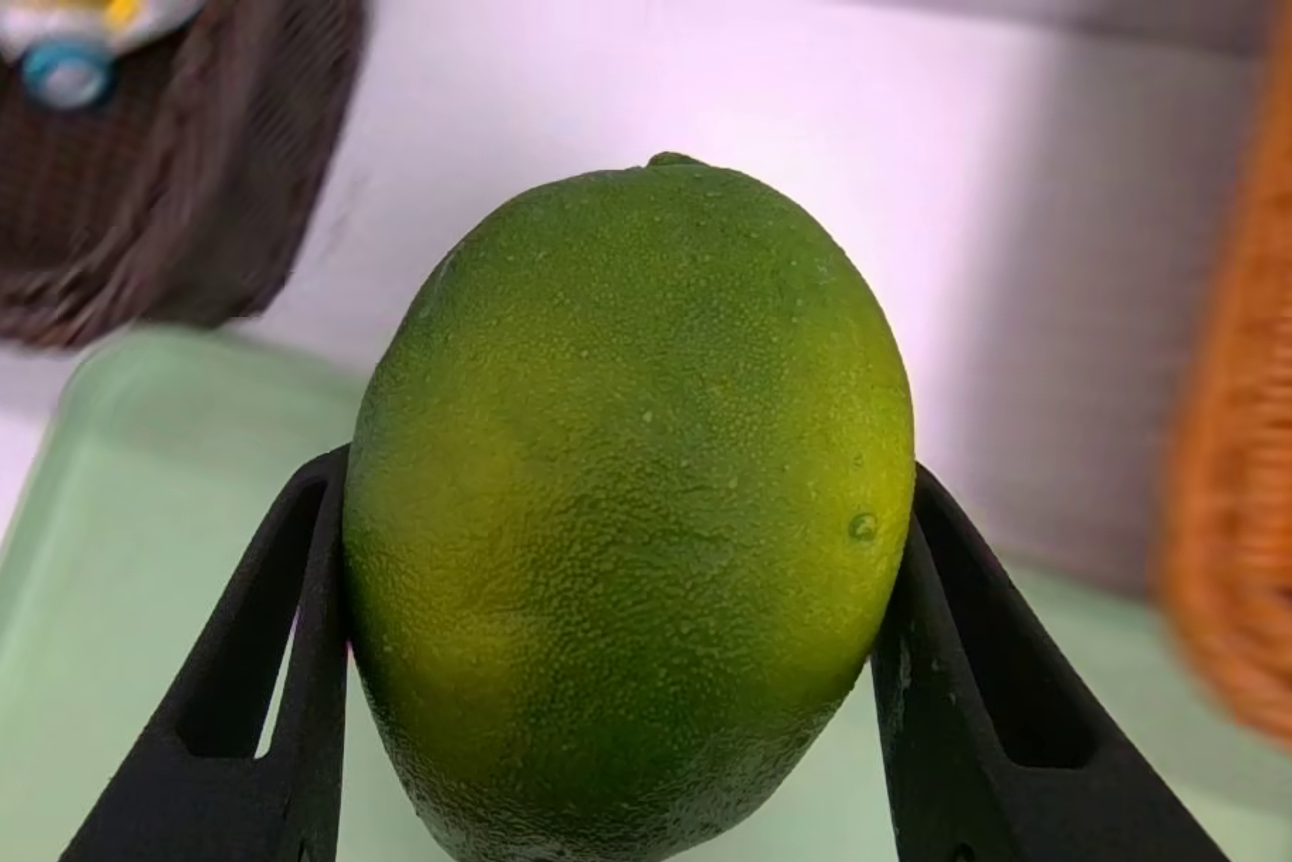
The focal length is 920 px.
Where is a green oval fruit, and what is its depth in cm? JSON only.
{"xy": [633, 455], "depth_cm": 8.4}
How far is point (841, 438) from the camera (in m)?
0.09
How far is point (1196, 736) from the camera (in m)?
0.23
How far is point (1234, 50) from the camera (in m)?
0.26
